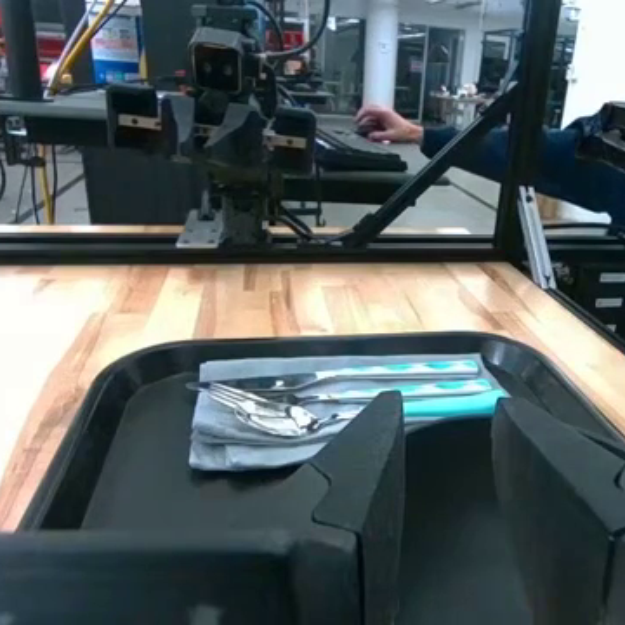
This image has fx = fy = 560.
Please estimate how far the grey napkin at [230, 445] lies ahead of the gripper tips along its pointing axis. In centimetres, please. It's 21.3cm.
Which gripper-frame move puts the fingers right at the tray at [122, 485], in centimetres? It needs 17.7cm to the left, 15.4cm down and 18.3cm forward.
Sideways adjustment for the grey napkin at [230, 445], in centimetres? 11.9cm to the left, roughly.
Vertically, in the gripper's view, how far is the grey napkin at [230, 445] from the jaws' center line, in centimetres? That's 14.4cm down, gripper frame.
